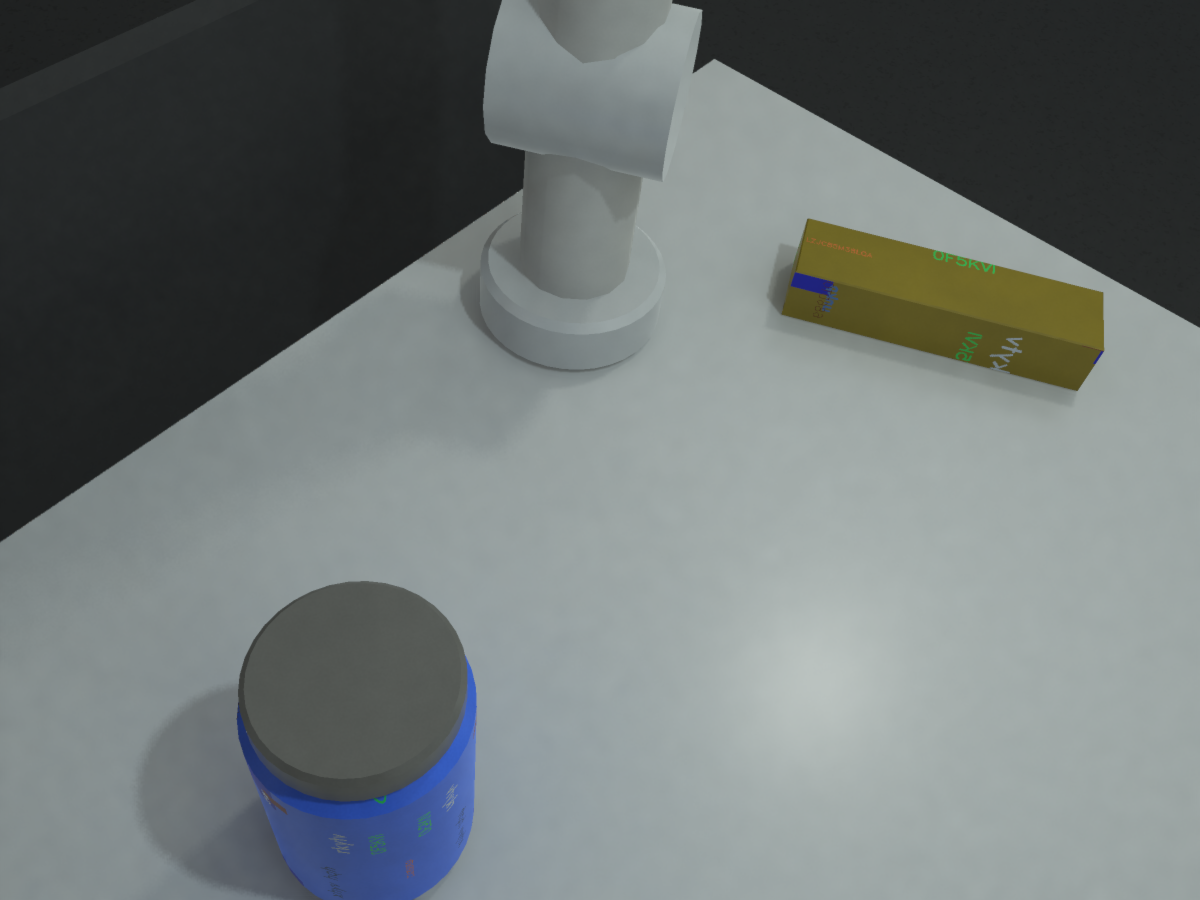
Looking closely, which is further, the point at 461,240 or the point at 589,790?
the point at 461,240

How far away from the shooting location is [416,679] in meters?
0.354

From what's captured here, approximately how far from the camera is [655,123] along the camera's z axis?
483mm

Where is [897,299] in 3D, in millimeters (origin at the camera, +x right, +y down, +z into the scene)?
(160, -81, 612)

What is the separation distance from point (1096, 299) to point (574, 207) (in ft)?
0.985

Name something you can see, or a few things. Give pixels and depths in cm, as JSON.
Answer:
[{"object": "jar", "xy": [362, 739], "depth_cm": 34.1}]

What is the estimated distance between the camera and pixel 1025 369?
2.056ft

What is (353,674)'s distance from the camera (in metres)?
0.353

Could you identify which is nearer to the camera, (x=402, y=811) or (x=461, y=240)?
(x=402, y=811)

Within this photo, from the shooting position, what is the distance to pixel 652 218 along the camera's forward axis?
0.682 meters

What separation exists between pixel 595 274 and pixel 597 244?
2.1cm

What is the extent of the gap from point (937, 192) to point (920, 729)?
0.373 metres

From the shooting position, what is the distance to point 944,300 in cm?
61.3

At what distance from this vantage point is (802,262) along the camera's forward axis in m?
0.620

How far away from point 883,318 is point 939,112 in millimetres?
1635

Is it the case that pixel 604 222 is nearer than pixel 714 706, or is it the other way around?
pixel 714 706

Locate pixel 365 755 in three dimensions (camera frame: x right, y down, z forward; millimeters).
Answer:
(-70, 91, 338)

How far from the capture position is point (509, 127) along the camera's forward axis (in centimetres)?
50.2
